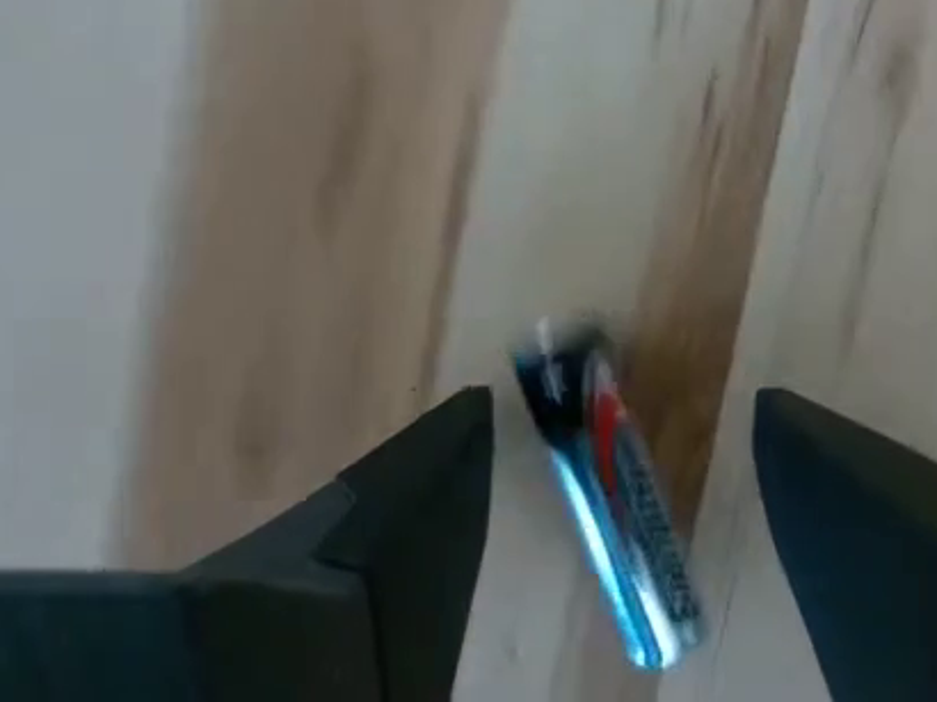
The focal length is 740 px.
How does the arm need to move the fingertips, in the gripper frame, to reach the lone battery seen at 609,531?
0.4 centimeters to the left, 1.1 centimeters down and 1.0 centimeters back in the gripper frame.
